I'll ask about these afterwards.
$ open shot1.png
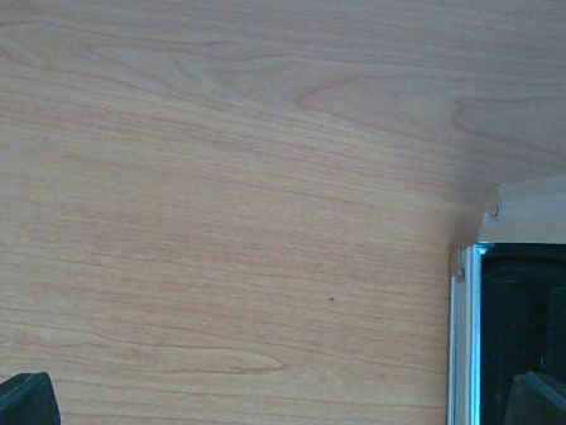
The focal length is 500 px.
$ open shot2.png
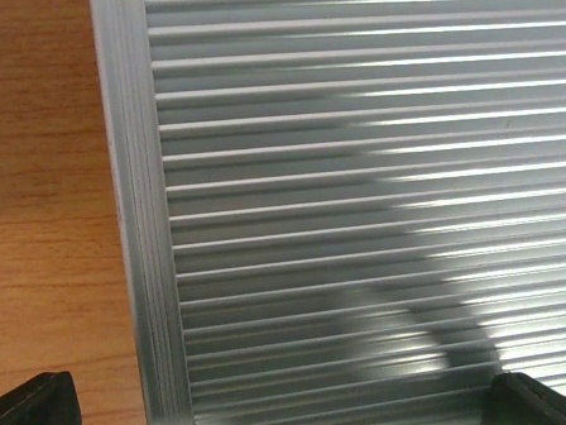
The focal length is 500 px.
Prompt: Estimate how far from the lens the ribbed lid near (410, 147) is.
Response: Around 3.4 inches.

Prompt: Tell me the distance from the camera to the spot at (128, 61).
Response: Around 3.1 inches.

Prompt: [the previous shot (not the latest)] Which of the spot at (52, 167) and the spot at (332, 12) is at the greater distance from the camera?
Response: The spot at (332, 12).

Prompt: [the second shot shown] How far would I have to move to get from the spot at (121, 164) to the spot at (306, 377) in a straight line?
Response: Around 2.0 inches.

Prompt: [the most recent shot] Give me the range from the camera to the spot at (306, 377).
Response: Around 3.7 inches.

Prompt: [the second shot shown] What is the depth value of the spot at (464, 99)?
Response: Around 3.4 inches.

